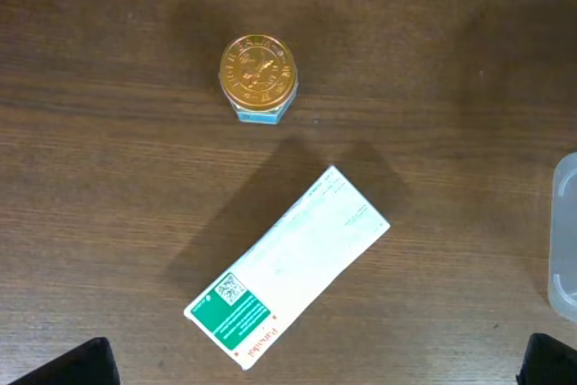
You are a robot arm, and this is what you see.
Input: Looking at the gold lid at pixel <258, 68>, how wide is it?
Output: 39 millimetres
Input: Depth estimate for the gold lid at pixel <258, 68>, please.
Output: 217 millimetres
